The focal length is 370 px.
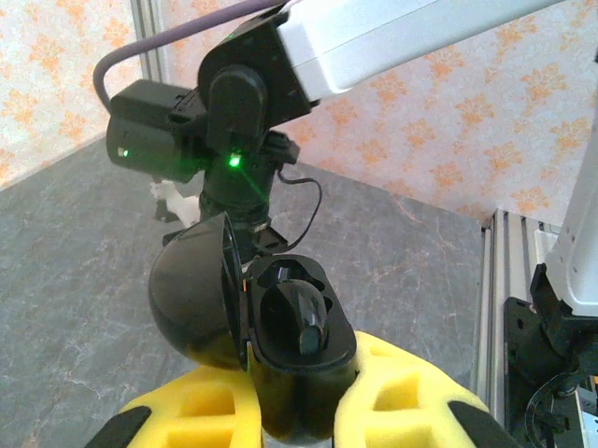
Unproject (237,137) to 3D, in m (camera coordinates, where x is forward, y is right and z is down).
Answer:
(0.237, -0.037, -0.056)

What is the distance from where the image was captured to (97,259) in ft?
1.57

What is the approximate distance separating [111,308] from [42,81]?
40.6 centimetres

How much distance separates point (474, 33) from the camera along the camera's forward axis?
7.68 inches

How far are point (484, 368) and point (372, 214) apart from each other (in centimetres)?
27.9

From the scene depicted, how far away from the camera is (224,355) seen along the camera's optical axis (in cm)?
6.2

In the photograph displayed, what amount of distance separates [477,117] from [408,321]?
1.162 feet

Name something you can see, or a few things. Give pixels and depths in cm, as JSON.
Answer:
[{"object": "seated earbud", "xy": [304, 317], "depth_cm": 6.5}, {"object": "charging case", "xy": [299, 374], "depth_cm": 6.3}, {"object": "lid", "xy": [191, 298], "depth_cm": 6.2}]

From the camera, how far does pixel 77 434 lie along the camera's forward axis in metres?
0.33

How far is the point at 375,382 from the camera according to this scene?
0.07 m

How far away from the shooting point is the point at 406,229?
1.943 ft

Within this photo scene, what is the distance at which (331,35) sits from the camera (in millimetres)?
203

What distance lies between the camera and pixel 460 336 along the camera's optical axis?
449mm

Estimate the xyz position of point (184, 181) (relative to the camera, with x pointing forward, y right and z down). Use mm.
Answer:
(293, -88, -35)

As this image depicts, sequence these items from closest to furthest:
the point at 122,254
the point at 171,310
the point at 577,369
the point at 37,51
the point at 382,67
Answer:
the point at 171,310
the point at 382,67
the point at 577,369
the point at 122,254
the point at 37,51

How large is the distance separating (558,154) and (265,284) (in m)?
0.65

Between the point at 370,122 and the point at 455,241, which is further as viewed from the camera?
the point at 370,122
